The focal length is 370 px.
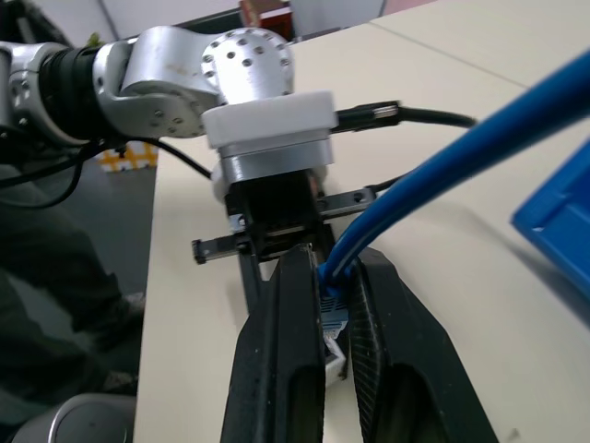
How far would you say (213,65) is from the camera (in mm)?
195

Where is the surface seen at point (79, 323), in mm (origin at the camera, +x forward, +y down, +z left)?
(920, 260, 542)

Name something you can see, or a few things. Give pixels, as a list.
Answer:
- blue cable [433, 166]

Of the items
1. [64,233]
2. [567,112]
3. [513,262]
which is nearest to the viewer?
[567,112]

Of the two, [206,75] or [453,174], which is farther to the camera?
[206,75]

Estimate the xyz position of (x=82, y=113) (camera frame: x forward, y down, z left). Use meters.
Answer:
(0.223, -0.068, 0.130)

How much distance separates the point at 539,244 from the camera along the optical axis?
0.592 ft

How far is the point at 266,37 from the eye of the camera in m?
0.197

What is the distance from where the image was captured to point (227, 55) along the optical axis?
0.633 ft

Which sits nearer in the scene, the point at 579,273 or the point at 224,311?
the point at 579,273

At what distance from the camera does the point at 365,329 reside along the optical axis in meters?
0.068

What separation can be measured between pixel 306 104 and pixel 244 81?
66mm

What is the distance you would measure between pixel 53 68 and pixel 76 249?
2.330 ft

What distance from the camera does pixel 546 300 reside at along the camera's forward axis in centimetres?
18.8

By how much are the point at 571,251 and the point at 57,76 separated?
294 millimetres

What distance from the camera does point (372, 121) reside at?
163mm

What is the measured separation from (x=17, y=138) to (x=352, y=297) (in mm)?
254

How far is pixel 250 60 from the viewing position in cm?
19.1
